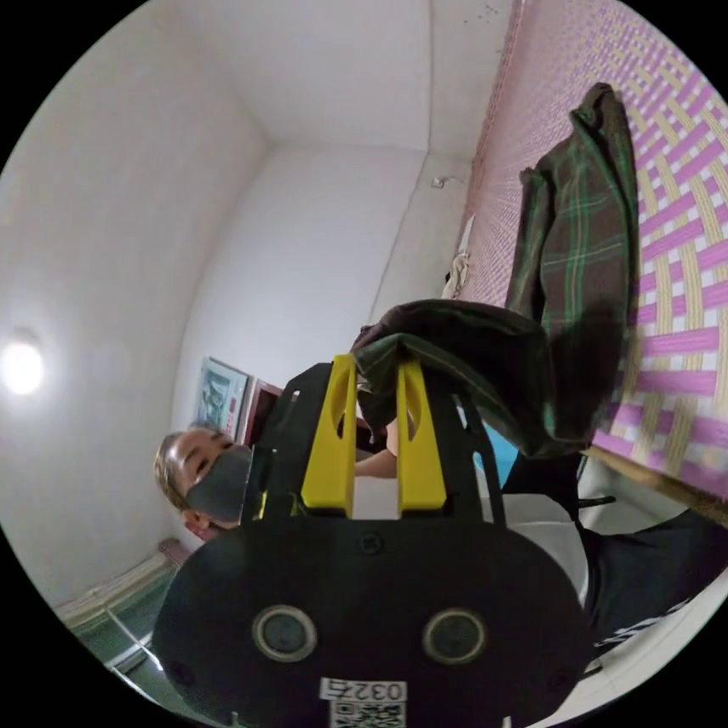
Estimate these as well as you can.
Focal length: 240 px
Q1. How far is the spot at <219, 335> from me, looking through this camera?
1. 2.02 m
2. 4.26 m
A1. 1

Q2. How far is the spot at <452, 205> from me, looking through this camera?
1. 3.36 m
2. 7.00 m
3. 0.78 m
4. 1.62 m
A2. 4

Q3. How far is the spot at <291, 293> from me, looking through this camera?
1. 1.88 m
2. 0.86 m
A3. 1

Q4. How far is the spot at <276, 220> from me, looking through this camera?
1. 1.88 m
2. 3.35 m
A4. 1

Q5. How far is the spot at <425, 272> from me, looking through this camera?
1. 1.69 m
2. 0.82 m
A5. 1

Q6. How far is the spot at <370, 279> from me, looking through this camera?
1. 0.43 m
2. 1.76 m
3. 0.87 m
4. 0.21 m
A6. 2

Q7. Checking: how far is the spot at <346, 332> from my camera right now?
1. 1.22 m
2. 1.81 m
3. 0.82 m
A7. 2

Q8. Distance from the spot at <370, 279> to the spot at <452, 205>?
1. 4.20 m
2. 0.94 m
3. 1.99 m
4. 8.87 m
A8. 2

